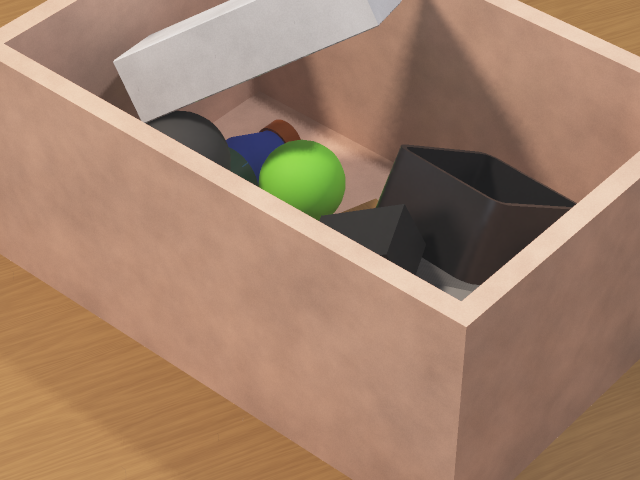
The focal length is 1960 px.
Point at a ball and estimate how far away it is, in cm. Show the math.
Location: (304, 177)
Edges: (269, 154), (342, 195)
Size in the image = sqrt((342 - 269)**2 + (195 - 154)**2) = 84 px
Physical size ~ 5.4 cm
Distance from the camera = focal length * physical size / size in the image = 1960 * 5.4 / 84 = 126.0 cm
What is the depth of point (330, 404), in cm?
113.5
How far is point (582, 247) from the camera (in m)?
1.087
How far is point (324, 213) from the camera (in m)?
1.263
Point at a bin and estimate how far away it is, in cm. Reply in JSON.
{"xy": [466, 214], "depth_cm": 113.4}
